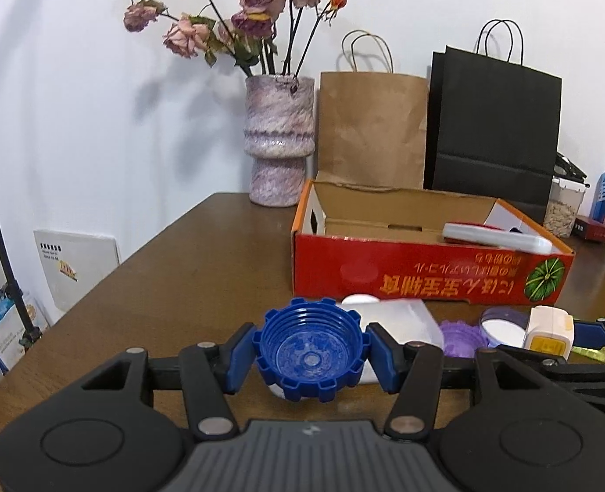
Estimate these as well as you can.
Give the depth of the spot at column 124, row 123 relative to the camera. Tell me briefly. The spot at column 124, row 123 sits 68.5 centimetres from the camera.
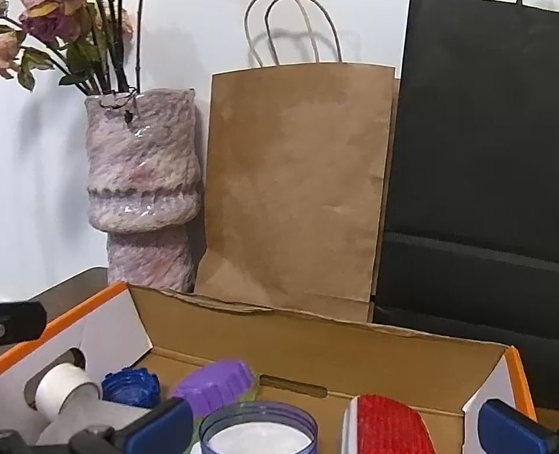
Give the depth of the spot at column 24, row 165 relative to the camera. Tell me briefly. The spot at column 24, row 165 sits 68.7 centimetres from the camera.
